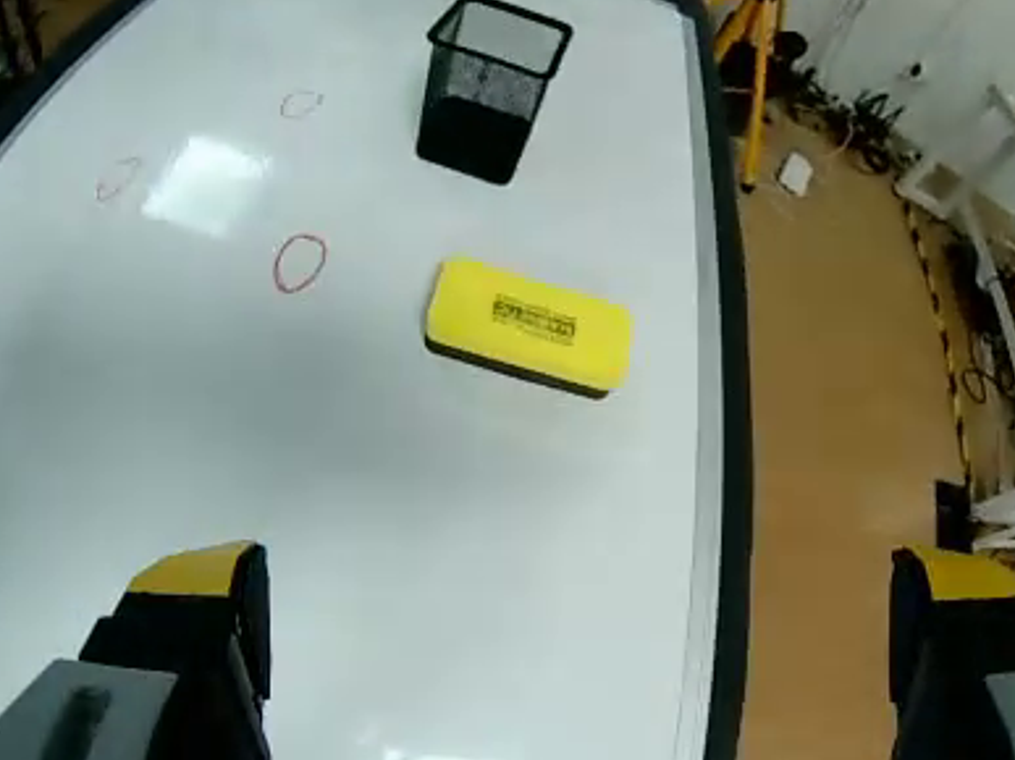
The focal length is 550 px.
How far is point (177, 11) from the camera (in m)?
0.36
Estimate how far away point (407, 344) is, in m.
0.29
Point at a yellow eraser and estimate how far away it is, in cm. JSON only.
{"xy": [494, 318], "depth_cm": 28.7}
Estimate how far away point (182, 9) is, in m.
0.37
